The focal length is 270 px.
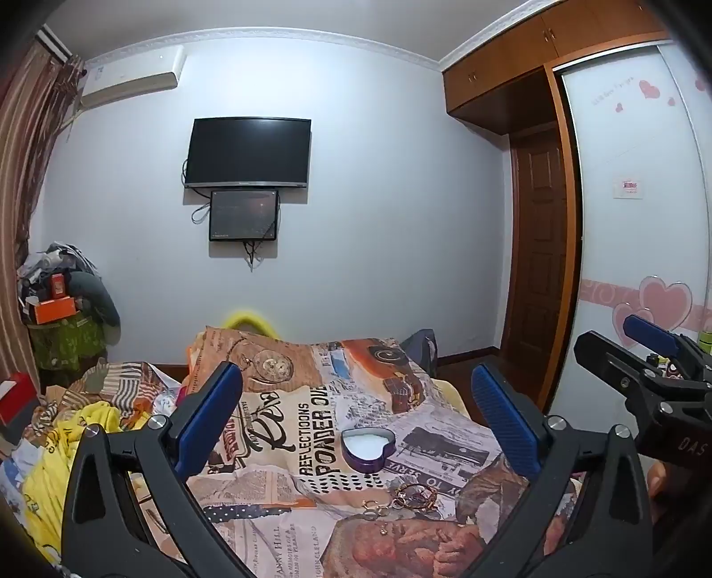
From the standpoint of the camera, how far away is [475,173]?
1.936 metres

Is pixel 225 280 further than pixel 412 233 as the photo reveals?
No

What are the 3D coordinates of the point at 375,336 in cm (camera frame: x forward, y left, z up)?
(185.2, -12.7, -34.3)

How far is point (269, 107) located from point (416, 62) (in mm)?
1266

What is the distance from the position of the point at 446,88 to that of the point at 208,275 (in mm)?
2237

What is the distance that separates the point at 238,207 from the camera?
1367 mm

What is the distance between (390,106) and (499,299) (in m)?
1.828

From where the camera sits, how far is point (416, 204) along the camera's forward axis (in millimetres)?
1798

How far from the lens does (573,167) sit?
89.1cm

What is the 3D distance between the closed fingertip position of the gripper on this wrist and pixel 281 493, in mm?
321

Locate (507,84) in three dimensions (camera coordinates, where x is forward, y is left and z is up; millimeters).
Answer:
(1149, -932, 1256)

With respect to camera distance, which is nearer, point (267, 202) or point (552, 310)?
point (267, 202)

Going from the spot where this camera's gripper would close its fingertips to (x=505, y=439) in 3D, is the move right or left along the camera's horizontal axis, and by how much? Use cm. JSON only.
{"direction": "right", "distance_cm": 5.5}

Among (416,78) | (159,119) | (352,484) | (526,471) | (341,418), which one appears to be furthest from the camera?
(416,78)

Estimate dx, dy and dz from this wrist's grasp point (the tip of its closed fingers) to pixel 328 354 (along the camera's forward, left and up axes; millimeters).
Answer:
(884, 108, -223)

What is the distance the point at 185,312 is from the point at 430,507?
1611 millimetres

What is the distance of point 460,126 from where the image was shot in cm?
183.0

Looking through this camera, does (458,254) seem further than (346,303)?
Yes

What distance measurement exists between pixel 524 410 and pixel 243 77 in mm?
2008

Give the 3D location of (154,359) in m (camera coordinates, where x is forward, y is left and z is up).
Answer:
(1.366, 1.309, -0.468)

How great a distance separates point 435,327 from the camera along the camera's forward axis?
201.7 cm

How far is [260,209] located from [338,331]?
89.9cm

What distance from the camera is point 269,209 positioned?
1.430 meters

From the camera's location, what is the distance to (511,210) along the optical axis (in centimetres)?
203.4

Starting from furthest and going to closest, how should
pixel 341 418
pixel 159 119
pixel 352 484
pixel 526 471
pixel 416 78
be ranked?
pixel 416 78 → pixel 159 119 → pixel 341 418 → pixel 352 484 → pixel 526 471

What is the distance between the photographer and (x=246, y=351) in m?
0.792

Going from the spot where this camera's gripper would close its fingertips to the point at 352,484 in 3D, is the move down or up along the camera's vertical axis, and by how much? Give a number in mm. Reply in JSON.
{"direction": "down", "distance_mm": 281}
